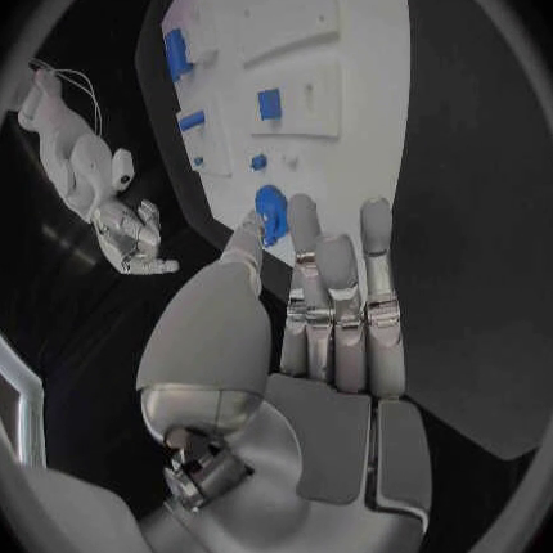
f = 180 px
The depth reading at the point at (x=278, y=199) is 20.8 centimetres.
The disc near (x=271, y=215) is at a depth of 22.3 centimetres.
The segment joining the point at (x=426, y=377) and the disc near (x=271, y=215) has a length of 29.8 centimetres.
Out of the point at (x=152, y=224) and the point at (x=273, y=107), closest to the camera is the point at (x=273, y=107).
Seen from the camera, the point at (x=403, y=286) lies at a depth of 16.3 centimetres.
